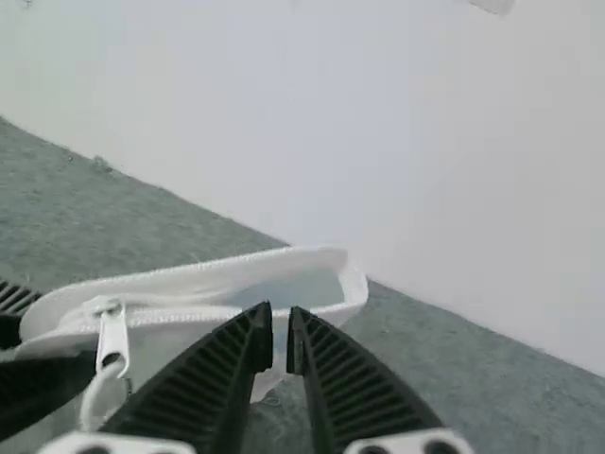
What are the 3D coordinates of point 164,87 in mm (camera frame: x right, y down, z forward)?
(-183, -177, 539)

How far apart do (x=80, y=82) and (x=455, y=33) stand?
0.474 m

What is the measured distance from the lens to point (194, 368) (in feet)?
0.325

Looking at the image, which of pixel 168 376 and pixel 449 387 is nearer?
pixel 168 376

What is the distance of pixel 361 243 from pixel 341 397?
424 millimetres

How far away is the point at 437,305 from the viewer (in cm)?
50.0

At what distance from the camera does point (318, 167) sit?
49.7cm

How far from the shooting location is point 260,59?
489 mm

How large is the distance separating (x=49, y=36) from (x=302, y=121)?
369mm

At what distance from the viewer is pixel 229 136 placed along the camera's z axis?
0.529m

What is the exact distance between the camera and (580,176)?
1.370 feet

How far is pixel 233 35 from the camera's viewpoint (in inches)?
19.40

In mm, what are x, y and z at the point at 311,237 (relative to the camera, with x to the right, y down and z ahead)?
(1, 13, 532)

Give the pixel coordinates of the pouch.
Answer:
[217, 284]

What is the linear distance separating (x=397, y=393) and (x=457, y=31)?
1.331 feet

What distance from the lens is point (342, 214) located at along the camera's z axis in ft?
1.665

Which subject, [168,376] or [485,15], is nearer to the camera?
[168,376]
